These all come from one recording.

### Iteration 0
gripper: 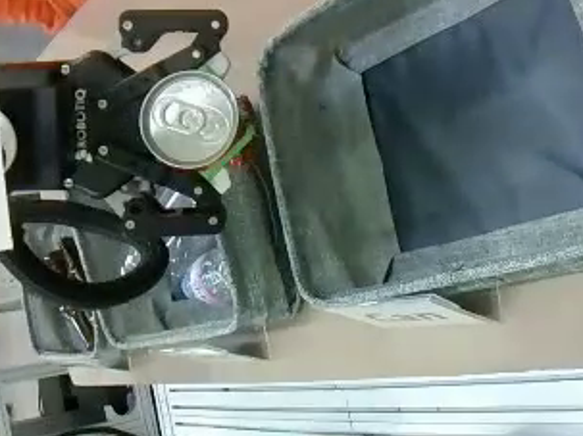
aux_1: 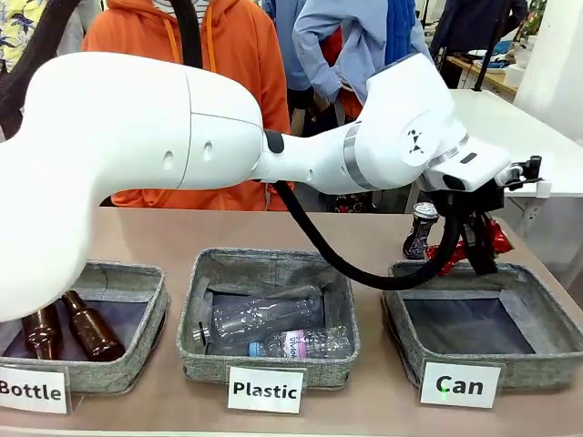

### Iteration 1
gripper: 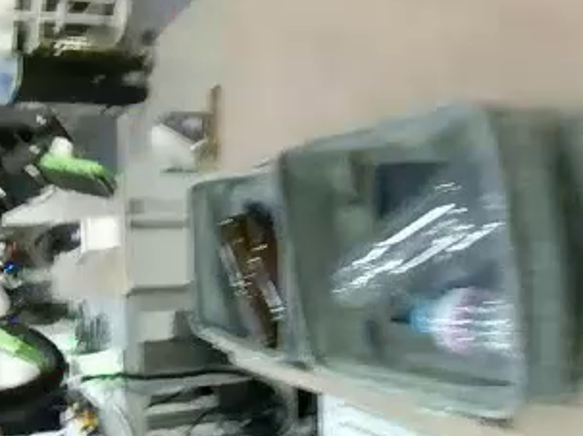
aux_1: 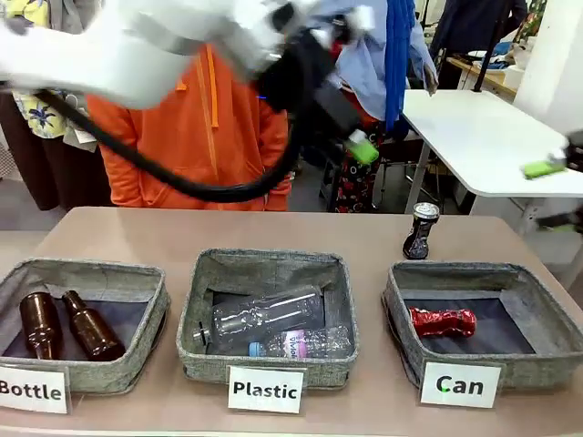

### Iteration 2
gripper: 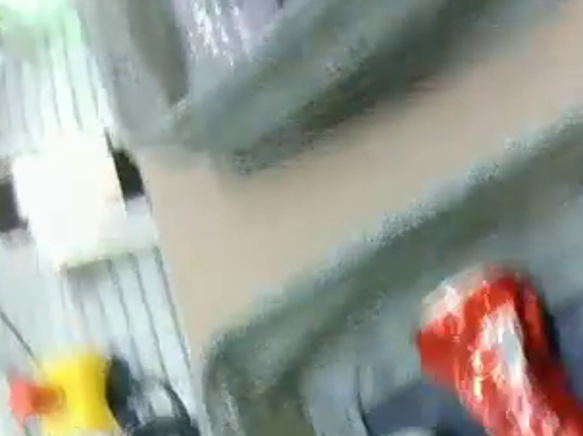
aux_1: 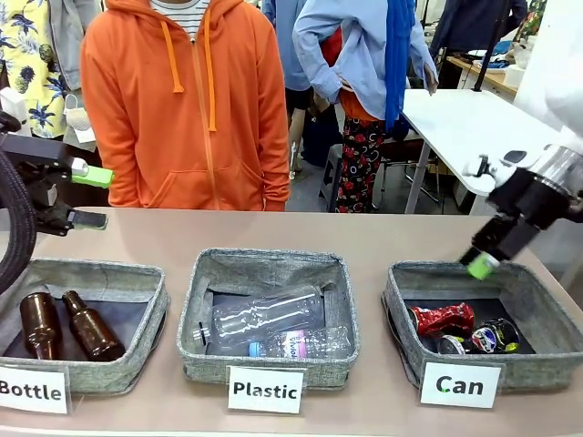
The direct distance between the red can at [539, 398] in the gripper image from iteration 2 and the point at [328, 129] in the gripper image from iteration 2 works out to 18.7 centimeters.
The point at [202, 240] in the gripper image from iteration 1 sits 97.1 centimeters from the camera.
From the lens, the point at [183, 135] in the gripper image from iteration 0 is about 36.7 centimeters away.
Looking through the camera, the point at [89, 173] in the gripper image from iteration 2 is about 62.0 centimeters away.
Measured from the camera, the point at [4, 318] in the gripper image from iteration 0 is 236.3 centimeters away.
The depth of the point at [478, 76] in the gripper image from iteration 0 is 49.1 centimeters.
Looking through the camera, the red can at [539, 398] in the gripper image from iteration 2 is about 23.0 centimeters away.
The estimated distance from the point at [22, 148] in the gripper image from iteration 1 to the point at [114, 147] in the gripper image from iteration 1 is 202.7 centimeters.
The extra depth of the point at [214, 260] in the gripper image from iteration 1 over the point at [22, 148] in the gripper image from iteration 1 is 62.4 centimeters.
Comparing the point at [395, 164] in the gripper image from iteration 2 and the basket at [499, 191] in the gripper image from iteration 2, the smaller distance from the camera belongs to the basket at [499, 191] in the gripper image from iteration 2.
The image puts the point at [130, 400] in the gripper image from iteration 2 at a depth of 60.3 centimeters.
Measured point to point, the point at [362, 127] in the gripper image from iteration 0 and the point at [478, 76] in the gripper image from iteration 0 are 12.1 centimeters apart.
